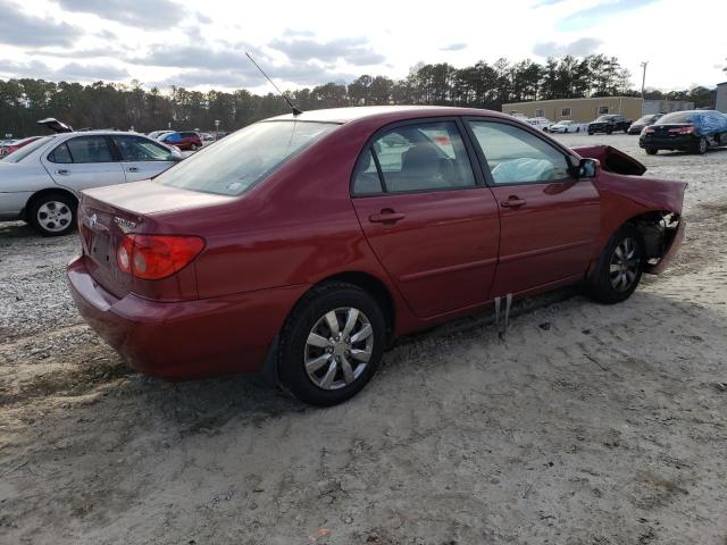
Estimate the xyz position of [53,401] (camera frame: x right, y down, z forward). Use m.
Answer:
(-1.83, 0.76, 3.33)

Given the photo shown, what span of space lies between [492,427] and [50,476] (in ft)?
7.22

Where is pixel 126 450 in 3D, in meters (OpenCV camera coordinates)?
(-1.21, 0.91, 2.88)

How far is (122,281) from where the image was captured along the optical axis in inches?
110

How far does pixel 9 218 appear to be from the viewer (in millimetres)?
7852

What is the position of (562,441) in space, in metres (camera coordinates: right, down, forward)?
(1.02, 0.86, 2.87)

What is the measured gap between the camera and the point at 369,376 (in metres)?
3.35

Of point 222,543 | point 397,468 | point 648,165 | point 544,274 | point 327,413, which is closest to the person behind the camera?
point 222,543

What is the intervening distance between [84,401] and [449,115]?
2.87 meters

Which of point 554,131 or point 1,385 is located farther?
point 554,131

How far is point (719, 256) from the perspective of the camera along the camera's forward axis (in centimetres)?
628

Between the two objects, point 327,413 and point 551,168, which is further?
point 551,168

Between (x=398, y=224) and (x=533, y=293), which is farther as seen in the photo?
(x=533, y=293)

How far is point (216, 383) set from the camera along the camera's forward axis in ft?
11.7

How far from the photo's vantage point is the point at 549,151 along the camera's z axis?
4160 mm

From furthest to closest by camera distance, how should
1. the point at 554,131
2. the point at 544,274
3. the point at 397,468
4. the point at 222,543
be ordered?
the point at 554,131 > the point at 544,274 > the point at 397,468 > the point at 222,543

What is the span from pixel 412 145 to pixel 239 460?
81.2 inches

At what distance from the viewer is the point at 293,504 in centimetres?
246

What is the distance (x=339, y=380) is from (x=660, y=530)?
66.9 inches

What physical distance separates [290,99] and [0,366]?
275 cm

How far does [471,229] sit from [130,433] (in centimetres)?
230

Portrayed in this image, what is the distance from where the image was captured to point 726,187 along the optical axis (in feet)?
36.7

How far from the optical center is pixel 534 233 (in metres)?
3.91
